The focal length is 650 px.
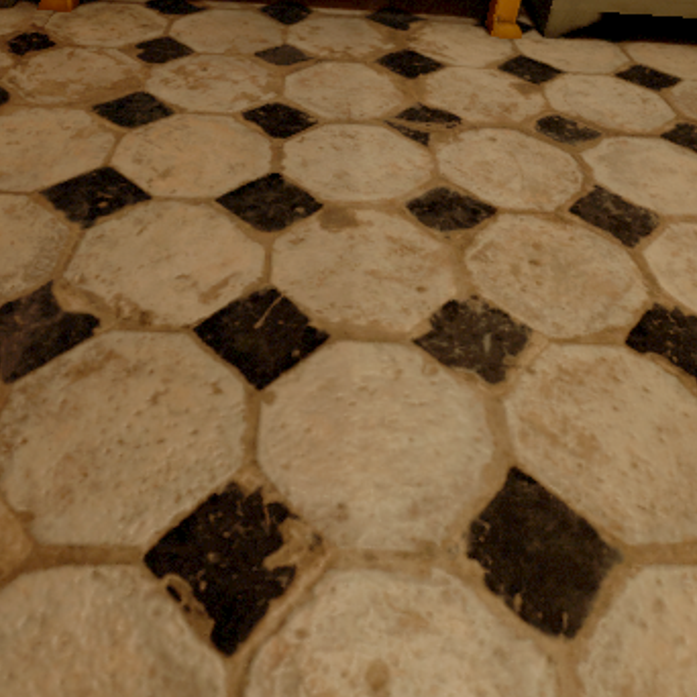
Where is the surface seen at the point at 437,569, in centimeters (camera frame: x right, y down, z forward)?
(8, 20, 65)

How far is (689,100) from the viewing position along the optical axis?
139 cm

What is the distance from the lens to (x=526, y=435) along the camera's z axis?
761 mm

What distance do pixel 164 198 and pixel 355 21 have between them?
0.87 metres

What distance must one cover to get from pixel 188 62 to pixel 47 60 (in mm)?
288

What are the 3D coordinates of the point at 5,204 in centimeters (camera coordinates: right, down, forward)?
(-52, -22, 95)

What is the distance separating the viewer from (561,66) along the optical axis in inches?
57.5

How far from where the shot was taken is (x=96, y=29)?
1398 mm

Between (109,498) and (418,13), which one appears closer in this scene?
(109,498)

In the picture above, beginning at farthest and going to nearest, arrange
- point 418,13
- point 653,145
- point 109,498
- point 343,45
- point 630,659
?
1. point 418,13
2. point 343,45
3. point 653,145
4. point 109,498
5. point 630,659

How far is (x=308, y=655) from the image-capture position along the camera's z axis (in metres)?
0.59

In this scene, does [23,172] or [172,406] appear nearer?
[172,406]

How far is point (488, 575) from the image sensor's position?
651mm

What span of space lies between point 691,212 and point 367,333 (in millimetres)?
642

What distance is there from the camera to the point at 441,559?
657 mm

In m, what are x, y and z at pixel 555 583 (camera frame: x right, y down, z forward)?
(0.19, 0.21, 0.65)

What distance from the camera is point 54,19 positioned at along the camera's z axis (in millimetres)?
1417

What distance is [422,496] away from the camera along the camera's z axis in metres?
0.70

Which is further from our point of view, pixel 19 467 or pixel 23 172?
pixel 23 172

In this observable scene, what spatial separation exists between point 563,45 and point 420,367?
1159mm

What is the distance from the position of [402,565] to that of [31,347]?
493mm

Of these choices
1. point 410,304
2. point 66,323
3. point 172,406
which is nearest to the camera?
point 172,406

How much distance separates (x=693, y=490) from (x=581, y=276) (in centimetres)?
34
